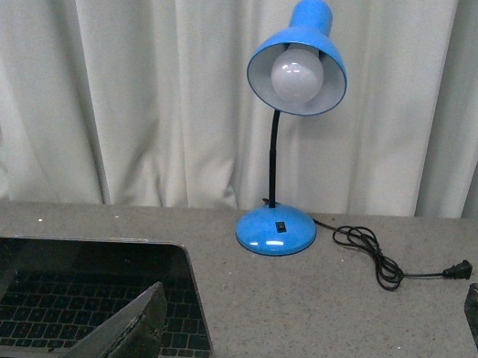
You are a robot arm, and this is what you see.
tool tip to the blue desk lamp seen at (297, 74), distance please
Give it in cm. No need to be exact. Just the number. 34
